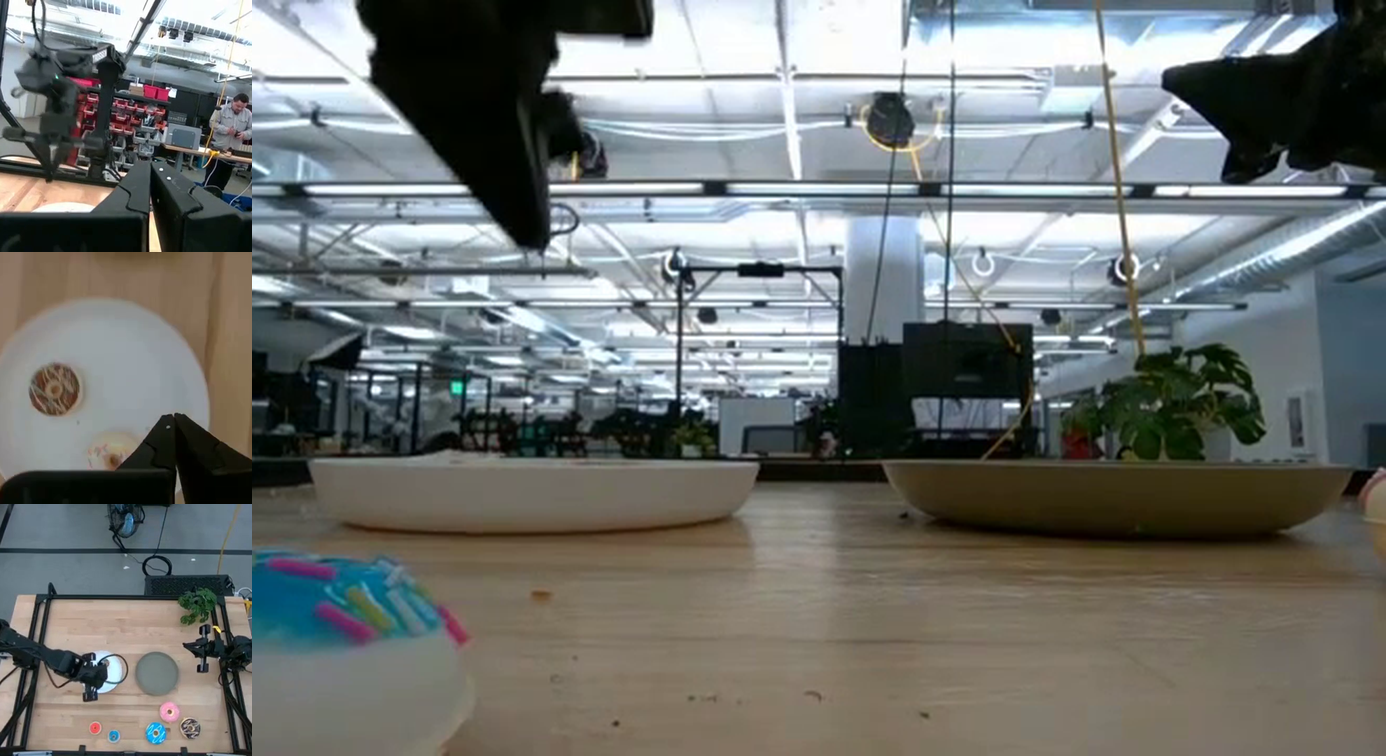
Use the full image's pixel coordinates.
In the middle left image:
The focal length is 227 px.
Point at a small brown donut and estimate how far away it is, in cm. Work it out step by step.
Position in the image: (54, 389)
Edge pixels: (50, 415), (59, 363)
Apparent span = sqrt((59 - 50)^2 + (415 - 363)^2) = 53 px
Actual span ≈ 4.6 cm
Depth = focal length * actual span / apparent span = 227 * 4.6 / 53 = 19.7 cm
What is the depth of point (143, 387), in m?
0.213
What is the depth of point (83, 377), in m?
0.215
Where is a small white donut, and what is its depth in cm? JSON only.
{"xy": [107, 451], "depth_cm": 20.7}
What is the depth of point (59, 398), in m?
0.199
